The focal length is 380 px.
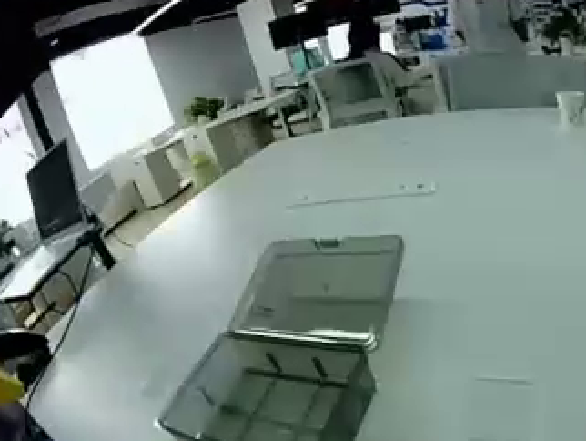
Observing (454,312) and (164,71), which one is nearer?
(454,312)

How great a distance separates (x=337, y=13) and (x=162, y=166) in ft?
9.004

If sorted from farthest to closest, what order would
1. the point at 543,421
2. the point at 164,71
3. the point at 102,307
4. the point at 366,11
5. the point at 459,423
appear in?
the point at 164,71, the point at 366,11, the point at 102,307, the point at 459,423, the point at 543,421

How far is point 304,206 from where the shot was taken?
29.11 inches

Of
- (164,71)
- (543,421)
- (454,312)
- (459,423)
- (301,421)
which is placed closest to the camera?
(543,421)

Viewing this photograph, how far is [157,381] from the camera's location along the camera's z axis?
0.422 meters

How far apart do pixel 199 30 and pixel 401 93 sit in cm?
457.5

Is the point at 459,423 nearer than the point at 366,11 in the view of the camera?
Yes

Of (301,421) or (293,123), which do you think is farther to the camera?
(293,123)

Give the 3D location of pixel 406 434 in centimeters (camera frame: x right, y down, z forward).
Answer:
(8.0, 15.7, 24.2)

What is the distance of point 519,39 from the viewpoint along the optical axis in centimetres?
199.0

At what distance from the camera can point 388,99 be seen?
2.304 metres

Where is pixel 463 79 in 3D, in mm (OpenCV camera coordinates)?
(500, -469, 1074)

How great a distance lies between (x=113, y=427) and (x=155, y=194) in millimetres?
4419

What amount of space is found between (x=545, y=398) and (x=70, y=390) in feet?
2.036

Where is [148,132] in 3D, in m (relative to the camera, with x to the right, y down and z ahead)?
(-2.031, -1.275, 4.991)

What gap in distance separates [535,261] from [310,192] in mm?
507

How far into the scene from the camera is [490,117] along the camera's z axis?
0.947 meters

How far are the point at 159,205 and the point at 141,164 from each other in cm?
55.0

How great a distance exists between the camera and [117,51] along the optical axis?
15.095ft

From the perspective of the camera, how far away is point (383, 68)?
219.3 centimetres

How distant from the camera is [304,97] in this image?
4492 mm

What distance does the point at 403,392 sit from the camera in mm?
279
